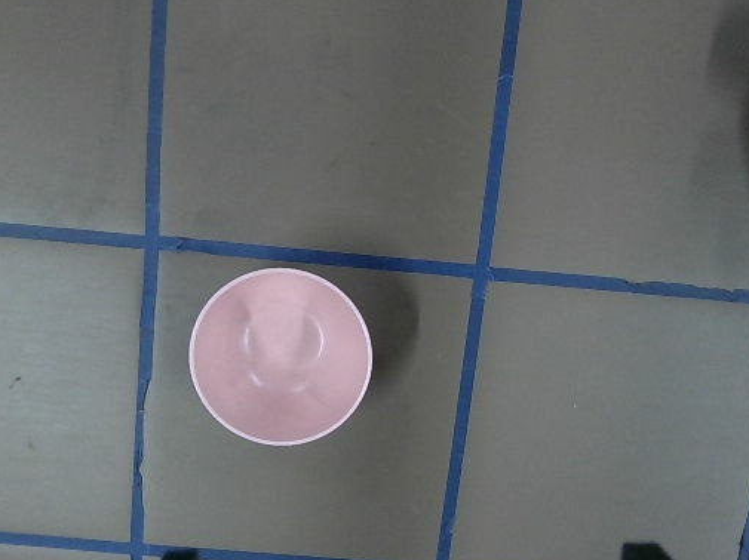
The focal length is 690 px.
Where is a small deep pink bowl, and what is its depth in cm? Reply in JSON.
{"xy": [279, 350], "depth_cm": 50.4}
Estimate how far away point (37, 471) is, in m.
0.521
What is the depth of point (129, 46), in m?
0.465
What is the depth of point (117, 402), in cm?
51.3
